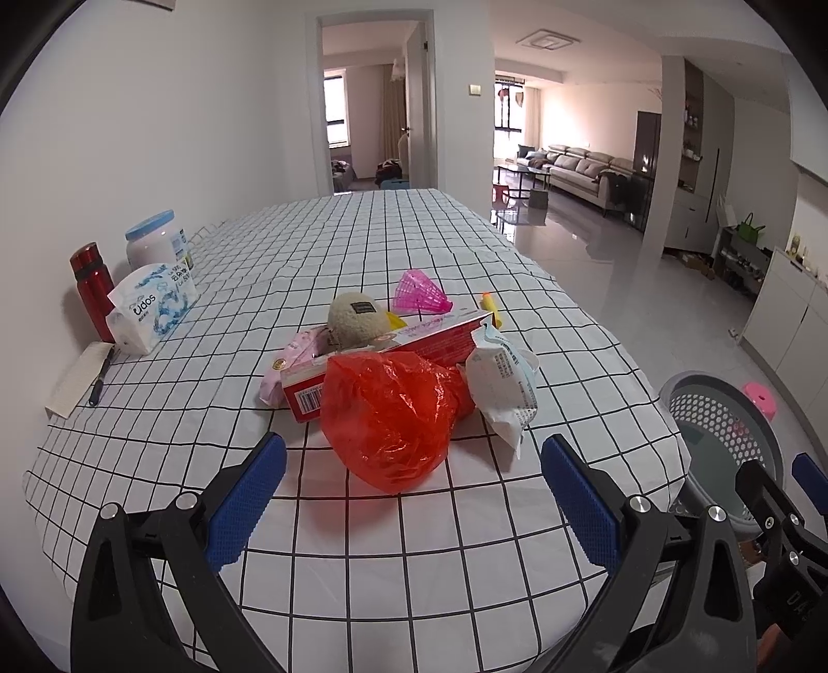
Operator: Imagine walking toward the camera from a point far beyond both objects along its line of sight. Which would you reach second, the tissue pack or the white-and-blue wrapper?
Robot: the white-and-blue wrapper
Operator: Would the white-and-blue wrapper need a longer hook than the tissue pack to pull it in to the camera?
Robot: no
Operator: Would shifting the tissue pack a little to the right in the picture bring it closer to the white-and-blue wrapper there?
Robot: yes
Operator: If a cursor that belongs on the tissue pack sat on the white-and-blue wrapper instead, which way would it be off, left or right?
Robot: right
